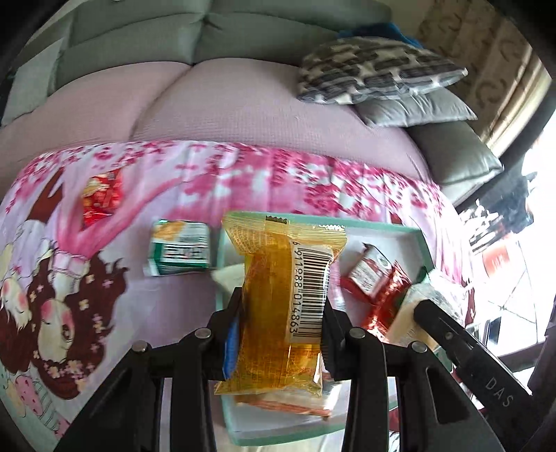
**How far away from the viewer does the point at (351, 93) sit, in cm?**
roughly 37.9cm

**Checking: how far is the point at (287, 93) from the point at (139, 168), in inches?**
roughly 14.4in

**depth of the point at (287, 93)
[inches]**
roughly 16.3in

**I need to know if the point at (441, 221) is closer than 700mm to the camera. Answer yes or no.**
yes

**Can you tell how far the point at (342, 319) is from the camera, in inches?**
roughly 3.3in

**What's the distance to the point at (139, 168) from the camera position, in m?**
roughly 0.250m

